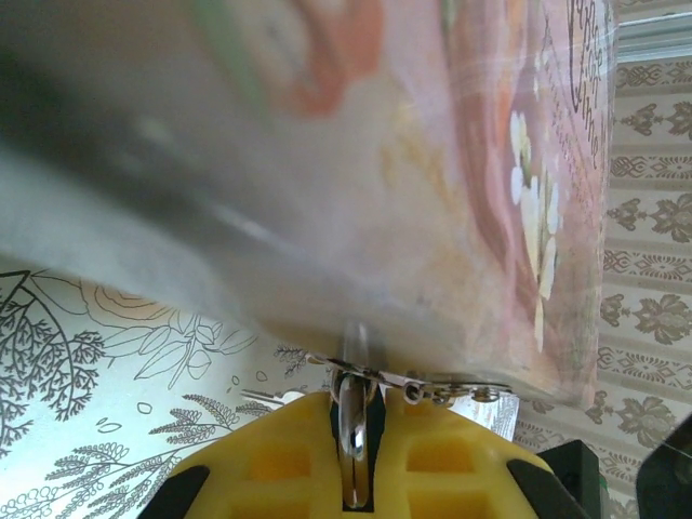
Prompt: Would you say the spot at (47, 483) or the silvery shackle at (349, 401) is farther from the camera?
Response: The spot at (47, 483).

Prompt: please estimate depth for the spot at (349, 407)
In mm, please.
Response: About 75 millimeters.

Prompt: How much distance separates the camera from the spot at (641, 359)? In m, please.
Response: About 0.575 meters.

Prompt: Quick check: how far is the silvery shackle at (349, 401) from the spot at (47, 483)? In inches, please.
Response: About 3.5 inches.

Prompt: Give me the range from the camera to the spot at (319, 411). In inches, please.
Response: About 3.2 inches.

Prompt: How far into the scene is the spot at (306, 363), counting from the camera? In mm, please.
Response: About 187 millimeters.

